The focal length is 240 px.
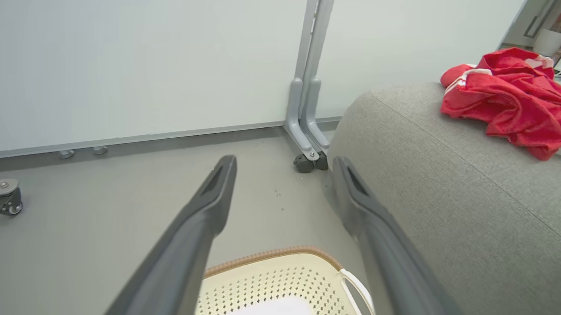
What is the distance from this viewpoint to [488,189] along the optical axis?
33.1cm

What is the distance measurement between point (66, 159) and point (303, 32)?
772mm

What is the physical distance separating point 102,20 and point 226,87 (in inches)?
12.35

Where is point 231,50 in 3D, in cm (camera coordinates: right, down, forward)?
(-12.8, -28.4, 62.4)

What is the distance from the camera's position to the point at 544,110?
1.025 ft

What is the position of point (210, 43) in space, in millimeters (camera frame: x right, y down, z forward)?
(-175, -287, 592)

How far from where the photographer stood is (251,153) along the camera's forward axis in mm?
801

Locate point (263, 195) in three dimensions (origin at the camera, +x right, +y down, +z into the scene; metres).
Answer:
(-0.047, 0.105, 0.671)

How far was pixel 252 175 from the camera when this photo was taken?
2.380 feet

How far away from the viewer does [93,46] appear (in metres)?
0.499

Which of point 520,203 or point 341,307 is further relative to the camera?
point 341,307

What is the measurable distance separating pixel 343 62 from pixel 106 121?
2.343 feet

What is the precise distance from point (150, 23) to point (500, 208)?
0.715m

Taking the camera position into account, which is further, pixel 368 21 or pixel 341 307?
pixel 368 21

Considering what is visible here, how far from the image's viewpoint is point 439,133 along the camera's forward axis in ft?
1.318

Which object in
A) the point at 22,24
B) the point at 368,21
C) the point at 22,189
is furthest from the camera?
the point at 368,21

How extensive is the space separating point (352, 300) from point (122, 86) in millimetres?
663

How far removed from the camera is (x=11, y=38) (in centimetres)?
42.9

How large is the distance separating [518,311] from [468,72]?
34.2 centimetres

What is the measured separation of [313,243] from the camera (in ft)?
1.902

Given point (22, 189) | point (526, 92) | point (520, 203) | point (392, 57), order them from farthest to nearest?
point (392, 57), point (22, 189), point (526, 92), point (520, 203)

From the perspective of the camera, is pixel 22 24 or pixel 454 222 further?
pixel 22 24

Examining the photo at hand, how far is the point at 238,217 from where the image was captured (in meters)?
0.606
